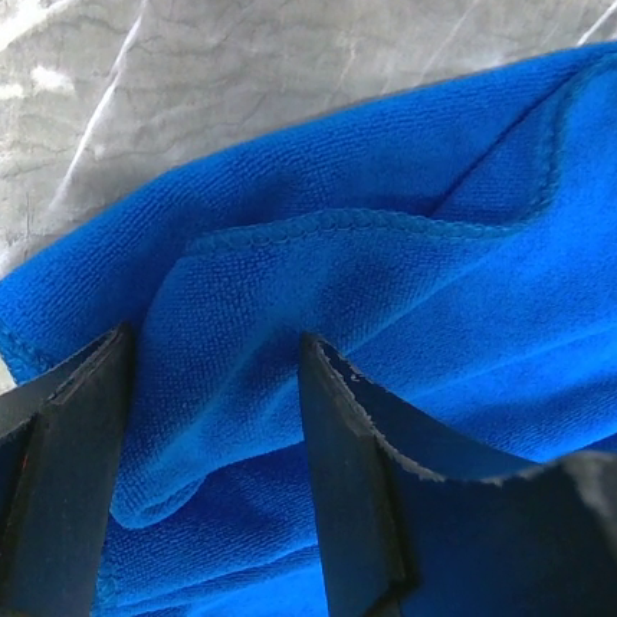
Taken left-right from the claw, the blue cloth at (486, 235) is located 6.7cm right.
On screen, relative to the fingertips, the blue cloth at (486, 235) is higher.
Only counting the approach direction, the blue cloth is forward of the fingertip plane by 1.5cm.
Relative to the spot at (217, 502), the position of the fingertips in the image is higher.
